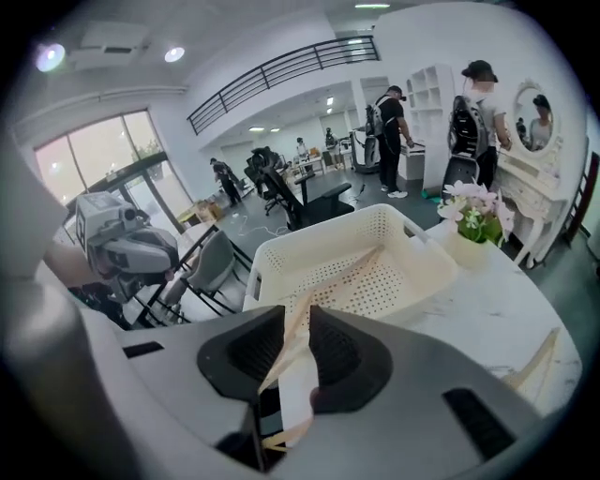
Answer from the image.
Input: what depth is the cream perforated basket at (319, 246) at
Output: roughly 397 mm
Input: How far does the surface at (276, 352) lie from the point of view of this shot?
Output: roughly 86 mm
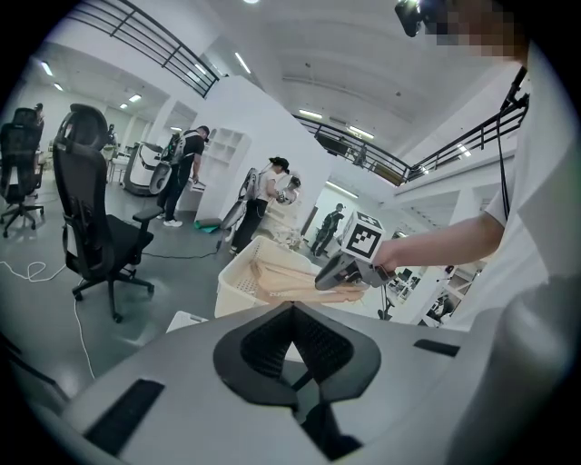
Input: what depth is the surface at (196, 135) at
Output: roughly 1421 mm
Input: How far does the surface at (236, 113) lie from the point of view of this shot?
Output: roughly 2335 mm
